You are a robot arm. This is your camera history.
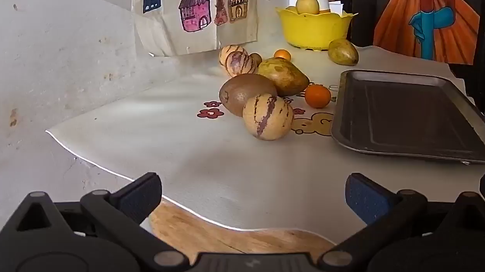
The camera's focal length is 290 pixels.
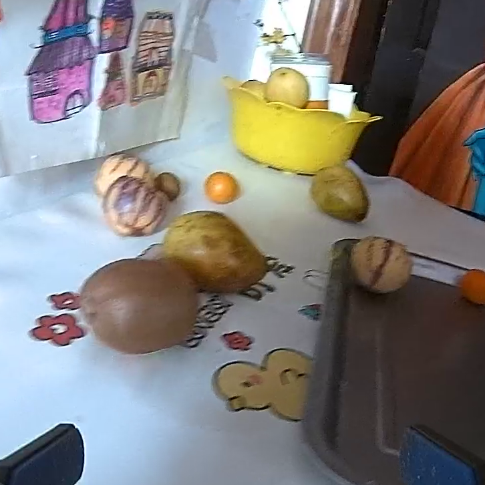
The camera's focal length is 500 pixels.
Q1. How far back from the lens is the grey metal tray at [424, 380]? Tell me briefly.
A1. That's 295 millimetres.

